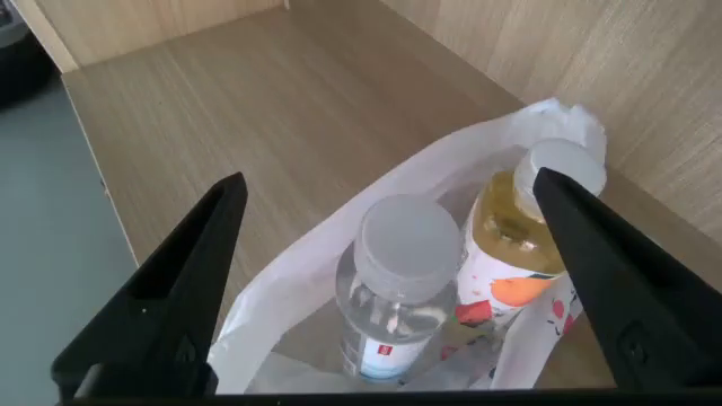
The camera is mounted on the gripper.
the depth at the juice bottle? Answer in inches. Format: JSON -> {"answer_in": 7.8}
What is the direct line distance between the point at (405, 210) and the point at (343, 196)? Answer in inches. Format: JSON -> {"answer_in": 9.7}
